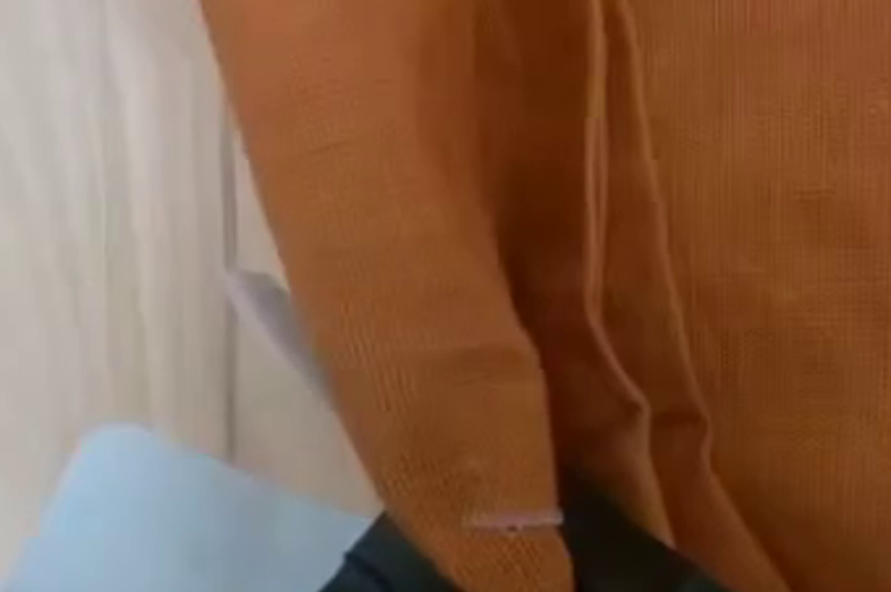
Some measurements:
Q: which direction should the robot hand go, and how much, to face the cloth near (750, 150) straight on
1. left 0.030 m / up 0.041 m
2. left 0.030 m / down 0.041 m
3. right 0.030 m / up 0.041 m
4. right 0.030 m / down 0.041 m
A: 3.
Q: How far forward of the tool tip is the cloth near (750, 150), along the tool axis?
A: 0.009 m
